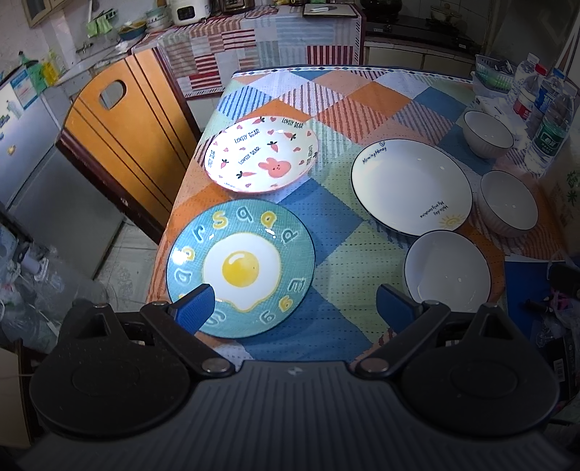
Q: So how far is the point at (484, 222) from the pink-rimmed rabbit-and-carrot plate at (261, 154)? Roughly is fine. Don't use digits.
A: thirty-nine centimetres
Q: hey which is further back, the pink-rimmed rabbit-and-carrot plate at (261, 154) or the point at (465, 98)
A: the point at (465, 98)
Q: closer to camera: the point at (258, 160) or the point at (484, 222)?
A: the point at (484, 222)
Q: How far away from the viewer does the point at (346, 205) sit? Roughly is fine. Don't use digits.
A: forty centimetres
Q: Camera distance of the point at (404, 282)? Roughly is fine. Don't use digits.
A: twenty-seven centimetres
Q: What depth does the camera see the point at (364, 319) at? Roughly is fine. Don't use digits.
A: thirty centimetres
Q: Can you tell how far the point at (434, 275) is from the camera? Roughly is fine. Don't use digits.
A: thirty-one centimetres
